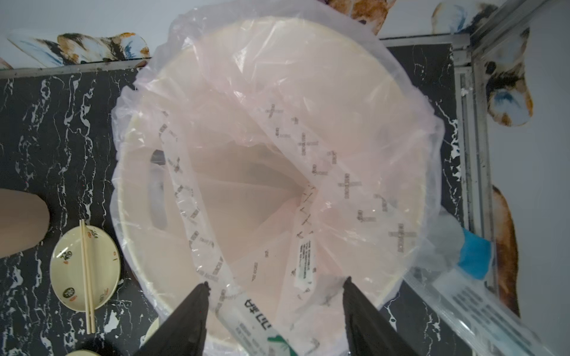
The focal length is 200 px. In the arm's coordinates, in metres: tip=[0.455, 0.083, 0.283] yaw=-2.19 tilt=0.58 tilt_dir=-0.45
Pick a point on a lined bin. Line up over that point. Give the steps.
Lined bin: pixel (410, 172)
Spot straight below the gripper: (293, 228)
Error right in the picture ≈ 0.073 m
Error up in the picture ≈ 0.057 m
Picture right, in the arm's axes = (cos(yaw), sin(yaw)) = (cos(-2.19), sin(-2.19)) = (-0.580, -0.814)
Picture up, in the arm's axes = (-sin(yaw), cos(yaw)) = (0.814, -0.580)
Move = error right × picture right + error up × picture up = 0.073 × (-0.580, -0.814) + 0.057 × (0.814, -0.580) = (0.004, -0.092) m
Goal = tip + move = (0.455, 0.083) + (0.004, -0.092) = (0.459, -0.009) m
Distance to move = √(0.004² + (-0.092)²) = 0.092 m
Already lined up (within 0.02 m)? 0.092 ≥ 0.02, so no
